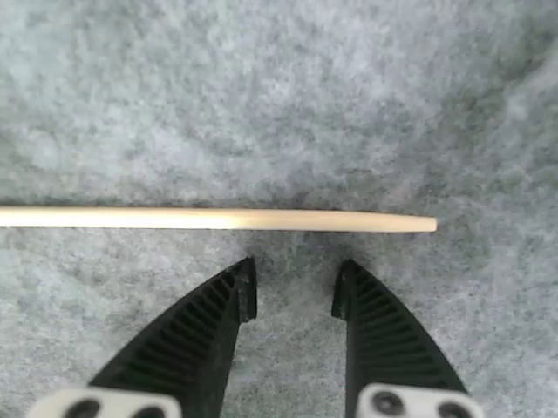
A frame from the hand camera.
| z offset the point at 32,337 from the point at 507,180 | 0.02 metres. |
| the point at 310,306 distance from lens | 0.12 metres. |
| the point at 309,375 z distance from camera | 0.13 metres. |
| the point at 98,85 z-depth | 0.10 metres. |
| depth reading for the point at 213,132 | 0.11 metres. |
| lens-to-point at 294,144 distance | 0.11 metres. |
